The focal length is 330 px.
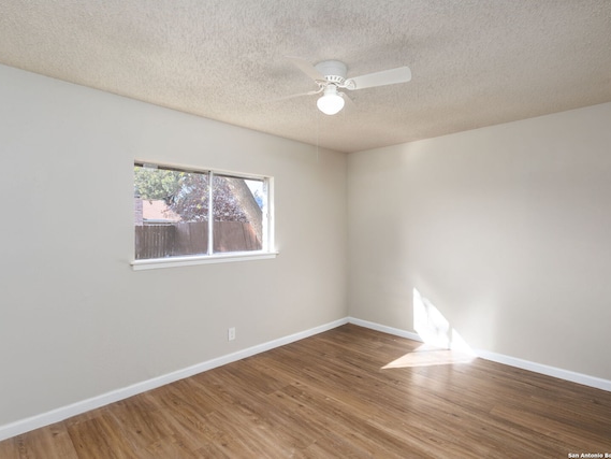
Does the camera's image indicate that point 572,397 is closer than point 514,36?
No

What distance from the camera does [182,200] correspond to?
125 inches

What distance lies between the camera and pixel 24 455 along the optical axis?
209 centimetres

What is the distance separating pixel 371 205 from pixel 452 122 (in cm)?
155

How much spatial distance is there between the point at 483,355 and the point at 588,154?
2162mm

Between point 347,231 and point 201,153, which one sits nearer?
point 201,153

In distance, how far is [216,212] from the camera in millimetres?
3443

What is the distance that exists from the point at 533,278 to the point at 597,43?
80.9 inches

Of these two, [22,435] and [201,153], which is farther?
[201,153]

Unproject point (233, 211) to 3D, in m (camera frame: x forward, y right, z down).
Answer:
(3.60, -0.78, -0.20)

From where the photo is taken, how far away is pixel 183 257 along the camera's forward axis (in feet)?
10.3

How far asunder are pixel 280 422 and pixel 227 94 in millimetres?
2514

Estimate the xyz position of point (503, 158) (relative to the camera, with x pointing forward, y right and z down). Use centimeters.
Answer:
(328, 201, -72)

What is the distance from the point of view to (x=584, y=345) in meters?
2.81

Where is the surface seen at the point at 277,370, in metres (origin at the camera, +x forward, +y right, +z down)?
(3.22, -0.27, 1.37)

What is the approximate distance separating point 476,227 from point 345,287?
198cm

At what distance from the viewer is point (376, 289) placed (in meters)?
4.43

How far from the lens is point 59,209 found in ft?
8.03

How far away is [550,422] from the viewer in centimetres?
229

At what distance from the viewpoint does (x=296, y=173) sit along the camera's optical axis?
4.06 metres

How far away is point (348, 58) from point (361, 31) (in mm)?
276

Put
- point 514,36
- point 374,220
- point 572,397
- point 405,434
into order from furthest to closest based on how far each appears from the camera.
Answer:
point 374,220 → point 572,397 → point 405,434 → point 514,36

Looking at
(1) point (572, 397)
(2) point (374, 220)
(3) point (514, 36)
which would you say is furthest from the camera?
(2) point (374, 220)
